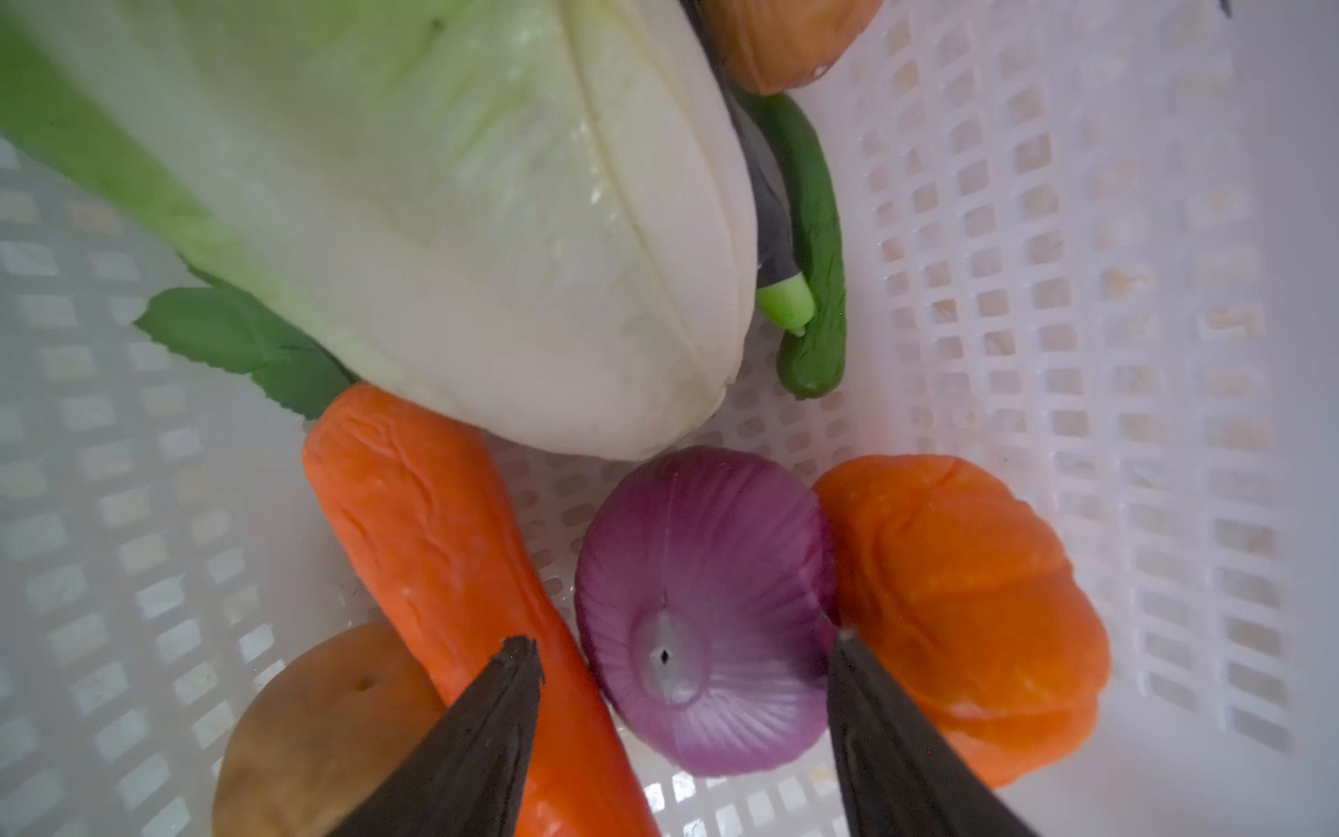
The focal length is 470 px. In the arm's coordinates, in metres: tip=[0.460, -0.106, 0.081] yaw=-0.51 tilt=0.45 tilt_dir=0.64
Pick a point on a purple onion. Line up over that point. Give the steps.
Purple onion: at (704, 570)
Spot straight below the gripper: (667, 650)
Offset right in the picture: about 0.008 m
Offset up in the picture: about 0.014 m
Picture right, in the arm's axes = (cos(yaw), sin(yaw)) = (cos(-0.51), sin(-0.51)) = (0.873, -0.488)
Picture up, in the arm's axes = (-sin(yaw), cos(yaw)) = (0.488, 0.873)
Move = offset right * picture right + offset up * picture up = 0.008 * (0.873, -0.488) + 0.014 * (0.488, 0.873) = (0.014, 0.008) m
Goal = tip + move = (0.460, -0.106) + (0.014, 0.008) = (0.474, -0.098) m
Length of the move = sqrt(0.014^2 + 0.008^2) = 0.016 m
Lined up before moving (within 0.02 m)? 0.016 < 0.02, so yes
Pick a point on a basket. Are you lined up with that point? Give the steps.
Basket: at (1085, 176)
Spot straight below the gripper: (667, 650)
Offset right in the picture: about 0.113 m
Offset up in the picture: about 0.102 m
Picture right, in the arm's axes = (cos(yaw), sin(yaw)) = (cos(-0.51), sin(-0.51)) = (0.873, -0.488)
Picture up, in the arm's axes = (-sin(yaw), cos(yaw)) = (0.488, 0.873)
Move = offset right * picture right + offset up * picture up = 0.113 * (0.873, -0.488) + 0.102 * (0.488, 0.873) = (0.148, 0.034) m
Goal = tip + move = (0.460, -0.106) + (0.148, 0.034) = (0.608, -0.072) m
Length of the move = sqrt(0.148^2 + 0.034^2) = 0.152 m
Lined up (within 0.02 m)? 0.152 >= 0.02, so no
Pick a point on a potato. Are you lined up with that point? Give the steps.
Potato: at (341, 690)
Spot straight below the gripper: (667, 650)
Offset right in the picture: about -0.078 m
Offset up in the picture: about -0.017 m
Picture right, in the arm's axes = (cos(yaw), sin(yaw)) = (cos(-0.51), sin(-0.51)) = (0.873, -0.488)
Picture up, in the arm's axes = (-sin(yaw), cos(yaw)) = (0.488, 0.873)
Move = offset right * picture right + offset up * picture up = -0.078 * (0.873, -0.488) + (-0.017) * (0.488, 0.873) = (-0.076, 0.023) m
Goal = tip + move = (0.460, -0.106) + (-0.076, 0.023) = (0.384, -0.083) m
Length of the move = sqrt((-0.076)^2 + 0.023^2) = 0.079 m
Lined up (within 0.02 m)? 0.079 >= 0.02, so no
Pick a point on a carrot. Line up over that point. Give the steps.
Carrot: at (406, 480)
Spot straight below the gripper: (667, 650)
Offset right in the picture: about -0.058 m
Offset up in the picture: about 0.033 m
Picture right, in the arm's axes = (cos(yaw), sin(yaw)) = (cos(-0.51), sin(-0.51)) = (0.873, -0.488)
Picture up, in the arm's axes = (-sin(yaw), cos(yaw)) = (0.488, 0.873)
Move = offset right * picture right + offset up * picture up = -0.058 * (0.873, -0.488) + 0.033 * (0.488, 0.873) = (-0.035, 0.057) m
Goal = tip + move = (0.460, -0.106) + (-0.035, 0.057) = (0.425, -0.049) m
Length of the move = sqrt((-0.035)^2 + 0.057^2) = 0.067 m
Lined up before moving (within 0.02 m)? 0.067 >= 0.02, so no
